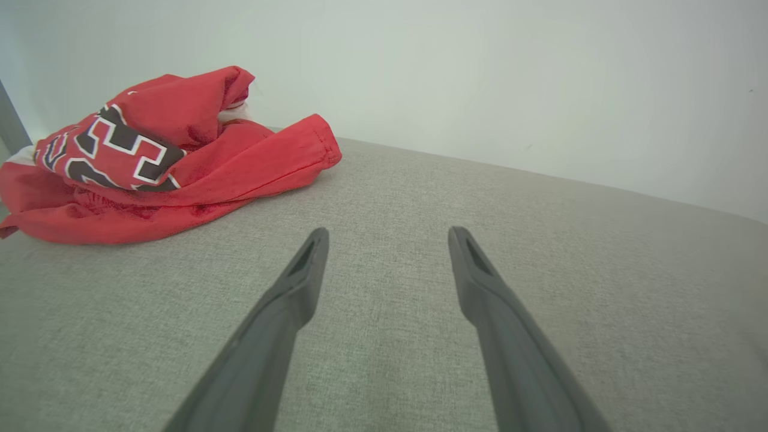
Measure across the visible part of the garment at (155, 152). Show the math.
Physical size ~ 11.8 cm
Opposite edges: (131, 87), (183, 229)
Apparent size = sqrt((183 - 131)**2 + (229 - 87)**2) = 151 px
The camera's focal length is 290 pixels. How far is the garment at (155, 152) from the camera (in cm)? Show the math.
Distance from the camera = focal length * physical size / apparent size = 290 * 11.8 / 151 = 22.7 cm
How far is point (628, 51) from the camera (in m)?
0.52
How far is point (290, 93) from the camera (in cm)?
62.6
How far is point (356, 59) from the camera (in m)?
0.58
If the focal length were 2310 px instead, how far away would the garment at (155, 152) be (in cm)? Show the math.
Distance from the camera = focal length * physical size / apparent size = 2310 * 11.8 / 151 = 180.5 cm
